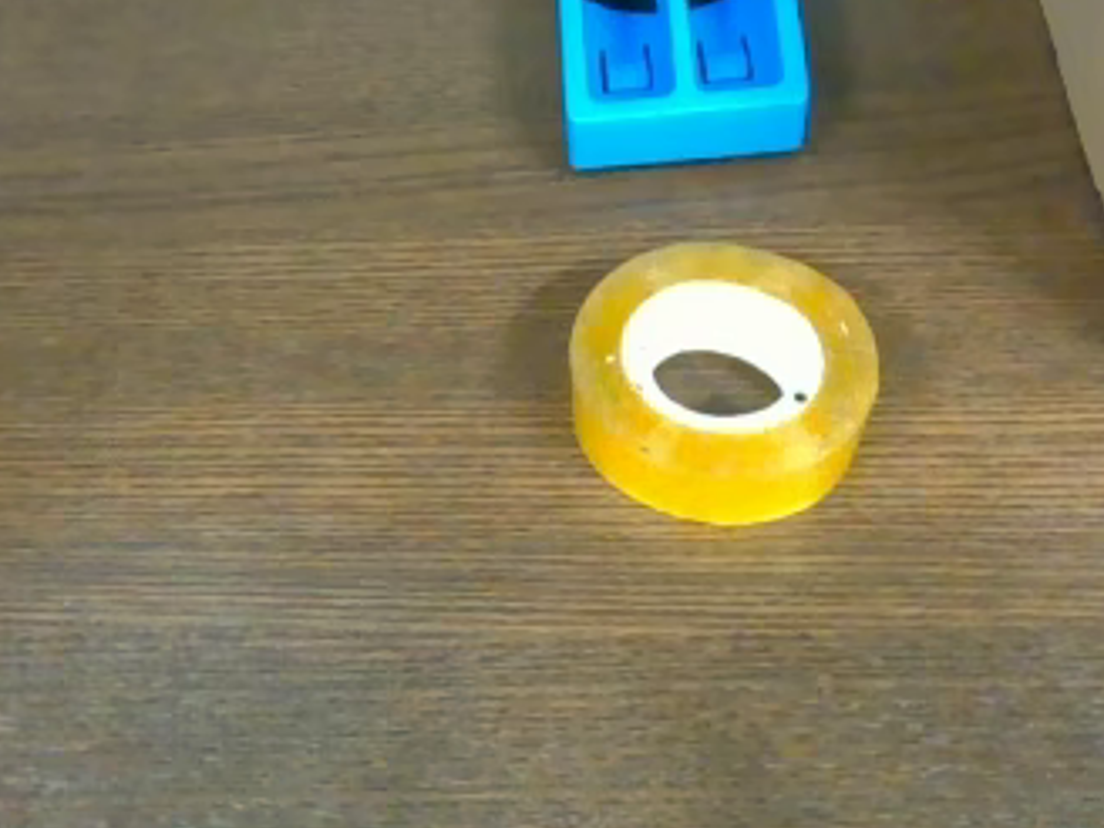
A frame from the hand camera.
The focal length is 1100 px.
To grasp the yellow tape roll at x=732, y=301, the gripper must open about 5.5 centimetres.
